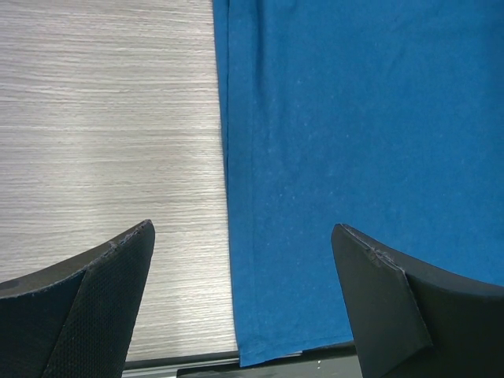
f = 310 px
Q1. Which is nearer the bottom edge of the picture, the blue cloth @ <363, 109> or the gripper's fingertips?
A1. The gripper's fingertips

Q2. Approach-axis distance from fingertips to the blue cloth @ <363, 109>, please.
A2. 19.7 cm

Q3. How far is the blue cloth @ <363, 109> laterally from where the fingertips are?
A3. Right by 12.4 cm

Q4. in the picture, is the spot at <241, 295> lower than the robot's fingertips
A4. Yes

